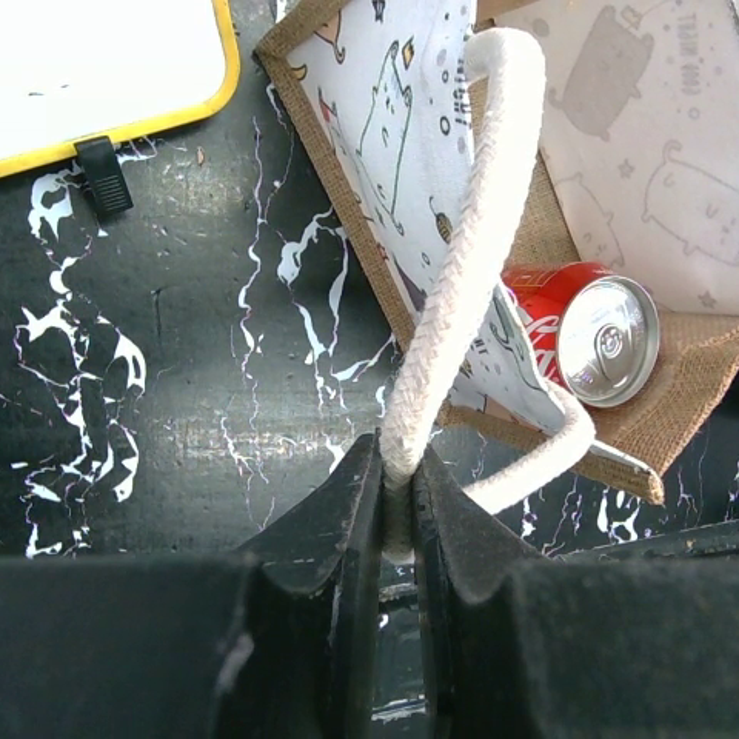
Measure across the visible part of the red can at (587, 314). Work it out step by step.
Real span ≈ 5.9 cm
Edges: (568, 265), (623, 401)
Span in pixels = sqrt((623 - 568)^2 + (401 - 265)^2) = 147 px
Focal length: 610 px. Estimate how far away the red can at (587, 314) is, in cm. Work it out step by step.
Distance = focal length * real span / span in pixels = 610 * 5.9 / 147 = 24.5 cm
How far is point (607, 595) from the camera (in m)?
0.033
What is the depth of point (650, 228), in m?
0.312
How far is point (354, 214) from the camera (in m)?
0.291
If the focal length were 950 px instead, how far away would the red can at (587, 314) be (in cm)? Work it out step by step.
Distance = focal length * real span / span in pixels = 950 * 5.9 / 147 = 38.1 cm
